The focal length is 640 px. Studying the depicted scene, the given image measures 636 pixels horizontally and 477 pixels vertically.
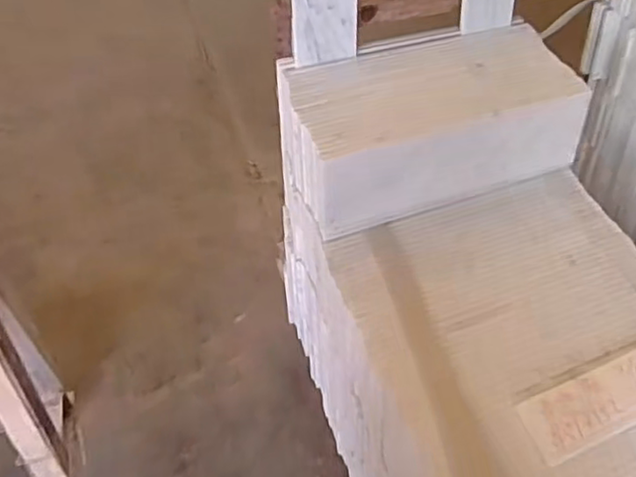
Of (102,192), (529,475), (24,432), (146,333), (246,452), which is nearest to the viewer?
(529,475)

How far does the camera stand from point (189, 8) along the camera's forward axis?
8.565 ft

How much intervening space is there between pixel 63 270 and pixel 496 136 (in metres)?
1.269

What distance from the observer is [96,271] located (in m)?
1.786

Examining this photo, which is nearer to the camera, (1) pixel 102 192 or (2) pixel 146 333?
(2) pixel 146 333

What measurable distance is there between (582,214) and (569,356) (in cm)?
26.4

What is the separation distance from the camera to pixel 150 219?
6.209 feet

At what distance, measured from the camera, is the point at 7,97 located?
2330 mm

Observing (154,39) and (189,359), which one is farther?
(154,39)

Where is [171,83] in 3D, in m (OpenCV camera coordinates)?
(-0.520, -0.559, 2.301)

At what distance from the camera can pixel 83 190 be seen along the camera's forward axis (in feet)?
6.421

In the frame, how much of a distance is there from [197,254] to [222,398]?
1.426ft

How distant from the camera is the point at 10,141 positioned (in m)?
2.220

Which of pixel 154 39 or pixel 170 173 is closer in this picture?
pixel 170 173

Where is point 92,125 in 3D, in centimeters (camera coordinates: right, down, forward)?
(-76.7, -39.7, 225.9)

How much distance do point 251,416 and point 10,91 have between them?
156.1cm

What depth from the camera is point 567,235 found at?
0.985 m

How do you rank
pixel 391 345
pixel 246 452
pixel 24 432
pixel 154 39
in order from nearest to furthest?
pixel 391 345 → pixel 24 432 → pixel 246 452 → pixel 154 39

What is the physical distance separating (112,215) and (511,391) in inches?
54.05

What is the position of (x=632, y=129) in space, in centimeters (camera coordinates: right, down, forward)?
(59.7, -20.6, 115.7)

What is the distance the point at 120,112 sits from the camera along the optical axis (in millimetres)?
2278

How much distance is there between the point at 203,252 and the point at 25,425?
74.3 cm

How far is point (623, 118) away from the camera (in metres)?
1.169
